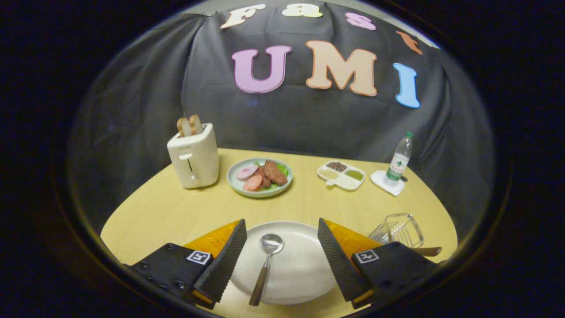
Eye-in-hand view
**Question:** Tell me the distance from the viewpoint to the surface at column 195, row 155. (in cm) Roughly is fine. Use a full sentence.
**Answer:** The distance between the lens and the surface at column 195, row 155 is 33 centimetres.

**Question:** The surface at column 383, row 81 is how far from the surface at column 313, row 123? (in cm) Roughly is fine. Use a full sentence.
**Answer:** Between the surface at column 313, row 123 and the surface at column 383, row 81, the distance is 46 centimetres.

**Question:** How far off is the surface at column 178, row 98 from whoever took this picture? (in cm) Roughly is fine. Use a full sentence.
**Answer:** From where the picture was taken, the surface at column 178, row 98 is about 59 centimetres away.

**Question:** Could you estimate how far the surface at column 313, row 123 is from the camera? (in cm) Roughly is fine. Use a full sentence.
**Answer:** Measured from the camera, the surface at column 313, row 123 is 64 centimetres away.

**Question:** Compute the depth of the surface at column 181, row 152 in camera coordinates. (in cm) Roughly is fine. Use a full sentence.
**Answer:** The camera sees the surface at column 181, row 152 at a depth of 31 centimetres.

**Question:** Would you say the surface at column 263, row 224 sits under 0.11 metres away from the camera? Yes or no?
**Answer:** No.

